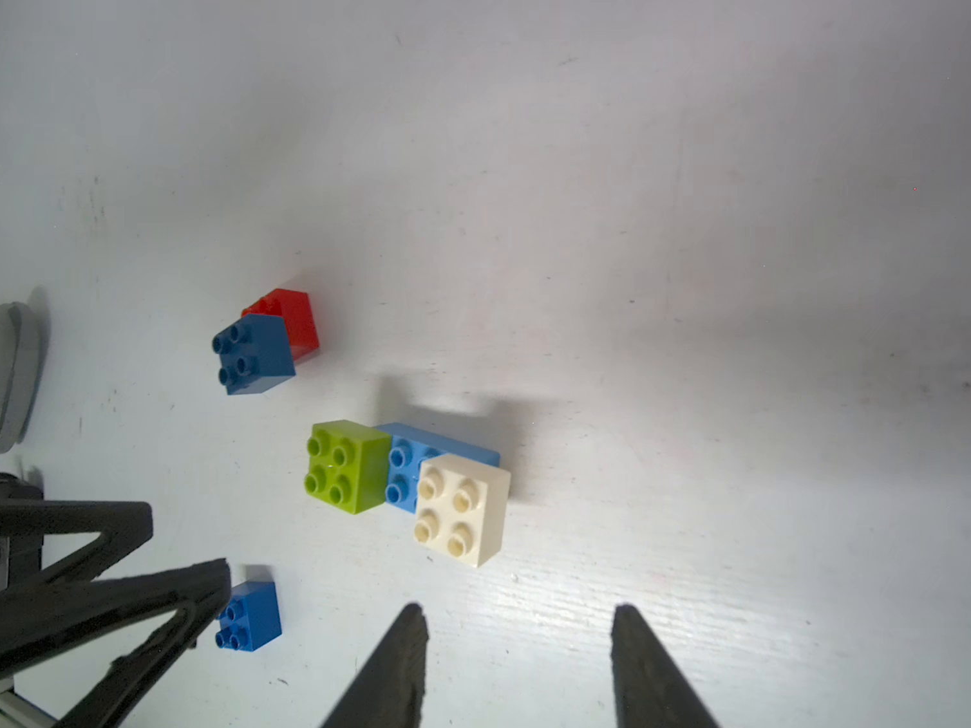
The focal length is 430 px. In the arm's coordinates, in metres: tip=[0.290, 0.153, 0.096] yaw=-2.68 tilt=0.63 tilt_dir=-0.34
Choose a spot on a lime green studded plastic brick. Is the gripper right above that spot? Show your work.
Lime green studded plastic brick: pixel (347, 478)
Going straight down, the gripper lands at: (609, 513)
Gap right in the image ≈ -0.106 m
Gap up in the image ≈ 0.009 m
Image right, in the arm's axes = (cos(yaw), sin(yaw)) = (cos(-2.68), sin(-2.68)) = (-0.895, -0.445)
Image up, in the arm's axes = (-sin(yaw), cos(yaw)) = (0.445, -0.895)
Move = gap right × image right + gap up × image up = -0.106 × (-0.895, -0.445) + 0.009 × (0.445, -0.895) = (0.099, 0.039) m
New position = tip + move = (0.290, 0.153) + (0.099, 0.039) = (0.389, 0.192) m
Distance to move = √(0.099² + 0.039²) = 0.106 m
Lined up (within 0.02 m)? 0.106 ≥ 0.02, so no
